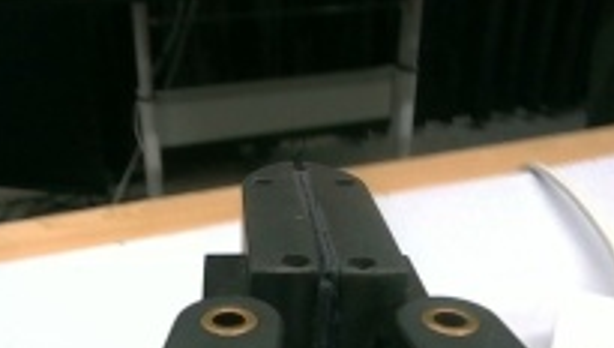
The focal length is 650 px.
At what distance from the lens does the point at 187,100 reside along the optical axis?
1905mm

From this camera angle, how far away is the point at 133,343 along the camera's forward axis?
33.2 centimetres

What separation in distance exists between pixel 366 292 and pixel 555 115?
2772 millimetres

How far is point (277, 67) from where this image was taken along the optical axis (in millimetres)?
2247

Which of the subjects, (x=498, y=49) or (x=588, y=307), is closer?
(x=588, y=307)

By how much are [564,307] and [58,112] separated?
188.0 cm

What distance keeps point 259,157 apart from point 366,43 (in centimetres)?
54.6

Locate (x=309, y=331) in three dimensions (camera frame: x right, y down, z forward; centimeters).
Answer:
(0.0, 2.2, 8.8)

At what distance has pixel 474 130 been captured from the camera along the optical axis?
260.3 centimetres

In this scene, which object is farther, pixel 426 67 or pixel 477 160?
pixel 426 67

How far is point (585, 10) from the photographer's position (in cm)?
255.2

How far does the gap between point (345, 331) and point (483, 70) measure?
8.394 feet

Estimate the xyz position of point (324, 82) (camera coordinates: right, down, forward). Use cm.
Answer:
(4.9, -27.1, 202.4)

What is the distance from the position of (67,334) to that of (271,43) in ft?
6.370

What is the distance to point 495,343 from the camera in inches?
2.89

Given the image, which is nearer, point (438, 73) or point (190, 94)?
point (190, 94)

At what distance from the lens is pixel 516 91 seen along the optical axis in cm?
260.6

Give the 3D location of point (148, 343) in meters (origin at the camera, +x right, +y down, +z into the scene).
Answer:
(-0.084, 0.090, 0.333)

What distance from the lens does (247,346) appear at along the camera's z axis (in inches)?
2.79

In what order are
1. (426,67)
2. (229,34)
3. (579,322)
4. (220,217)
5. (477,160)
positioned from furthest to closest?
(426,67)
(229,34)
(477,160)
(220,217)
(579,322)

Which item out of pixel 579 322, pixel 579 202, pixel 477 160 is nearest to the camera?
pixel 579 322

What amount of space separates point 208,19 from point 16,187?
81.3 cm

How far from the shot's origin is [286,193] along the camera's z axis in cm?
11.8
